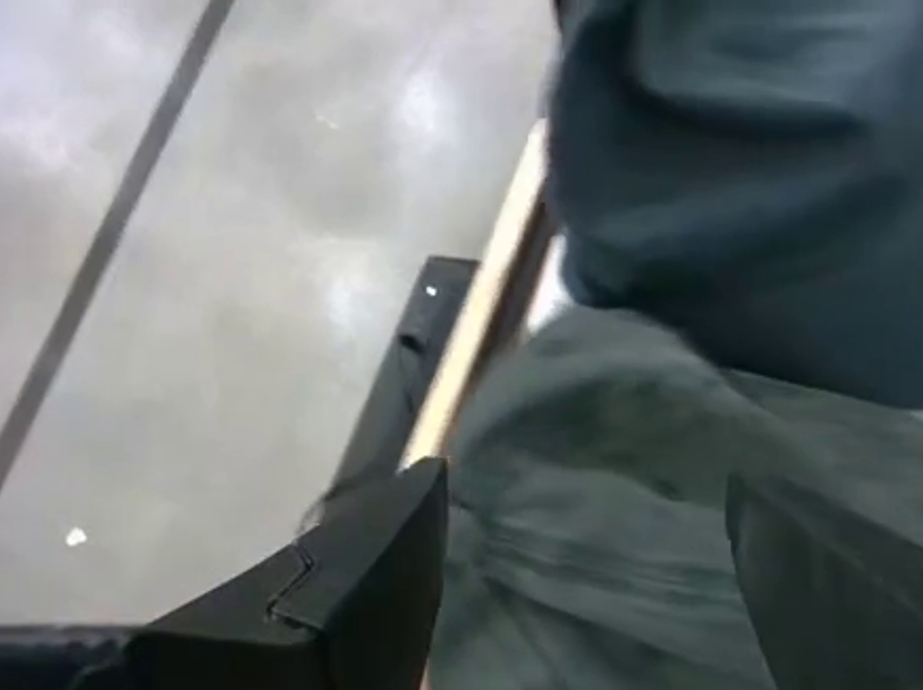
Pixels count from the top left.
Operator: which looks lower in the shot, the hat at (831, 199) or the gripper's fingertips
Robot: the gripper's fingertips
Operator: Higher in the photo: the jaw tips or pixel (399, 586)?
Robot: the jaw tips
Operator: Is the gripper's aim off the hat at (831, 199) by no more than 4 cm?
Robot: nope
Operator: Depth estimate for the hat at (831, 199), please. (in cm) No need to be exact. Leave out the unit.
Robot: 22
